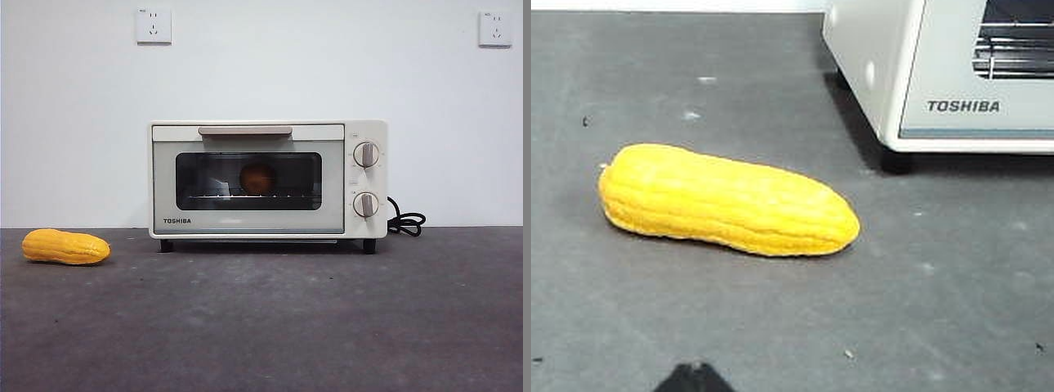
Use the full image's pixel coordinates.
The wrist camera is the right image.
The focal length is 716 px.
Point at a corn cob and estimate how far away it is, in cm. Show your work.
Position in the image: (729, 198)
Edges: (597, 180), (861, 225)
Size in the image = √((861 - 597)² + (225 - 180)²) = 268 px
Actual size ≈ 13.7 cm
Depth = focal length · actual size / size in the image = 716 · 13.7 / 268 = 36.6 cm
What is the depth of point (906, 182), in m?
0.44
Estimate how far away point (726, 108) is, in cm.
52.8
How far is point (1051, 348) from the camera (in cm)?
31.4
